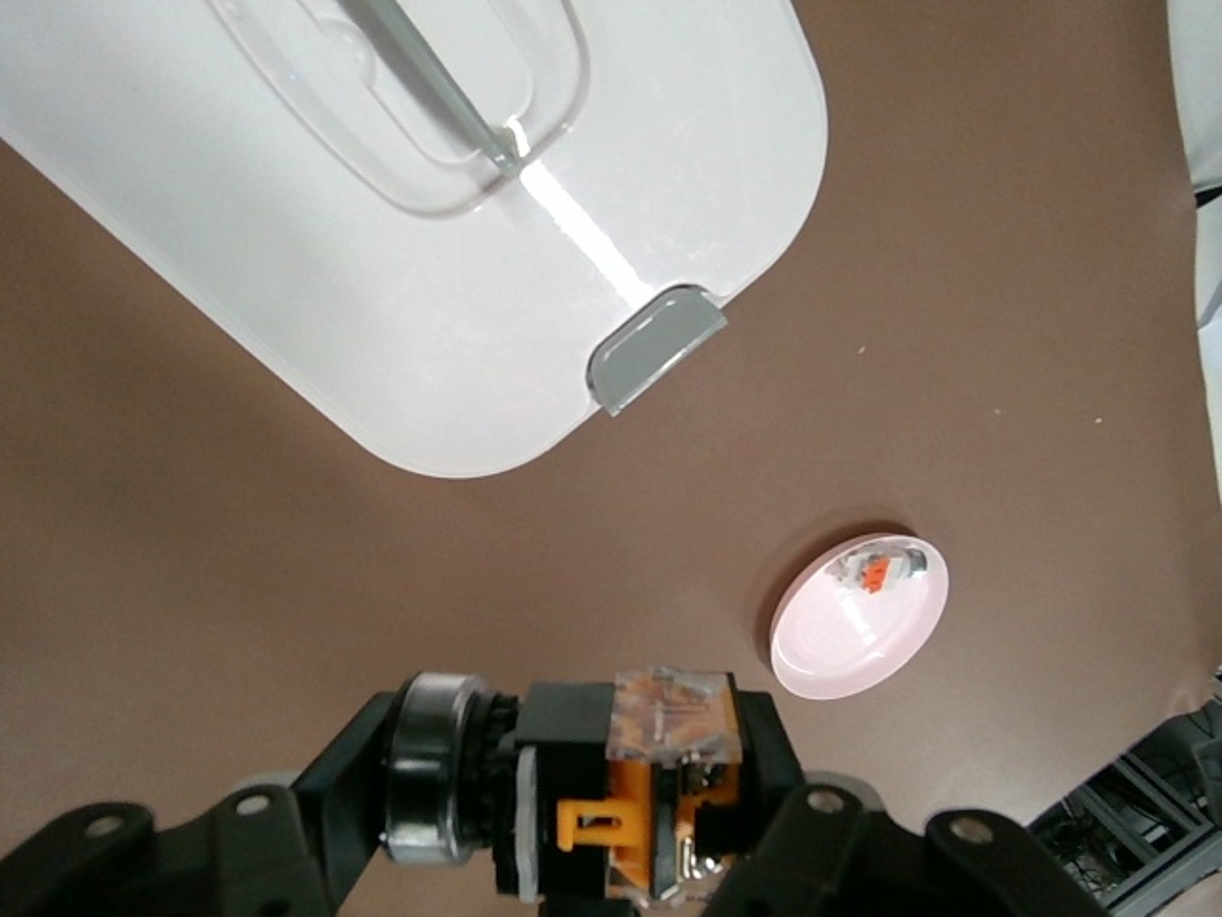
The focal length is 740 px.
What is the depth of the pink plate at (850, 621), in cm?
67.0
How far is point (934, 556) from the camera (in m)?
0.661
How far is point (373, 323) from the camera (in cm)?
27.5
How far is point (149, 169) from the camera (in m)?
0.231
